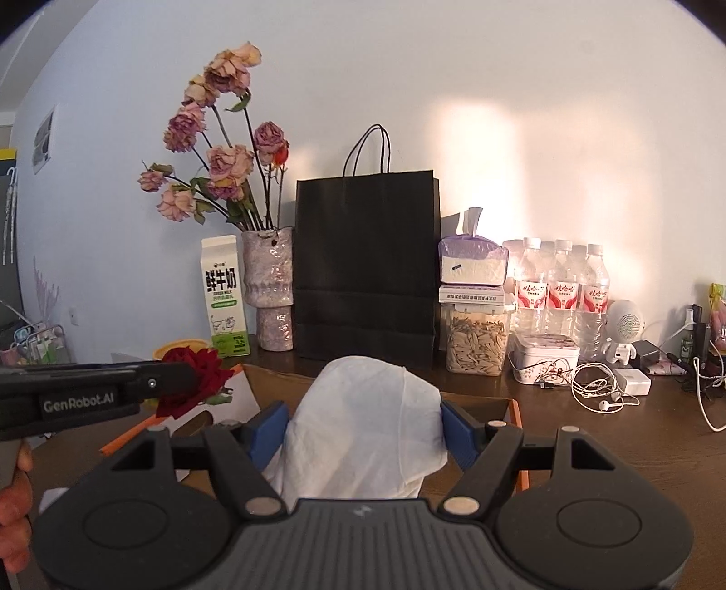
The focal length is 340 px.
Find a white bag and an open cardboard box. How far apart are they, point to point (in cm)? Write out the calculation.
White bag: pixel (367, 427), depth ~ 12.5 cm
Open cardboard box: pixel (477, 400), depth ~ 31.9 cm
Difference in the image plane ~ 11.7 cm
Depth difference = 31.9 - 12.5 = 19.4 cm
Total distance = sqrt(difference in the image plane**2 + depth difference**2) = sqrt(11.7**2 + 19.4**2) = 22.7 cm
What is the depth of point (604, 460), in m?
0.064
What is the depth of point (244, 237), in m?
0.591
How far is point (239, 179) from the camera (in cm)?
49.7
